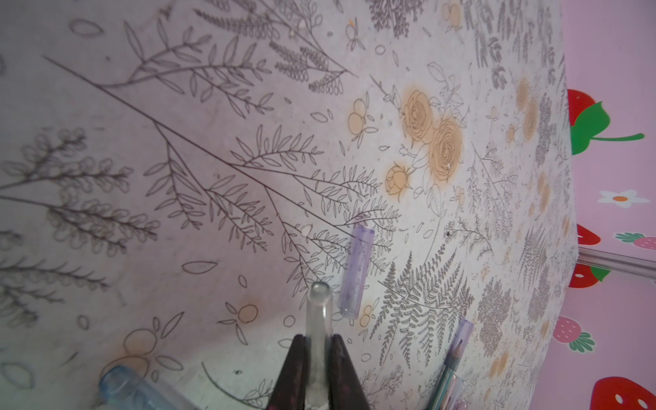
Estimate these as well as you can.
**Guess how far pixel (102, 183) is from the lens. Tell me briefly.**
The distance between the lens and pixel (102, 183) is 0.064 meters.

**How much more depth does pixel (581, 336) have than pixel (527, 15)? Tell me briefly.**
Depth-wise, pixel (581, 336) exceeds pixel (527, 15) by 0.357 meters.

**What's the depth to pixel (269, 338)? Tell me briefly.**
From the lens, pixel (269, 338) is about 0.103 meters away.

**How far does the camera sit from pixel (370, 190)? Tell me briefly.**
Pixel (370, 190) appears at a camera distance of 0.125 meters.

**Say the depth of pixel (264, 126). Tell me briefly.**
The estimated depth of pixel (264, 126) from the camera is 0.087 meters.

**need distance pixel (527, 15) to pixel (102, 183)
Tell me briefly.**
The real-world distance between pixel (527, 15) and pixel (102, 183) is approximately 0.315 meters.

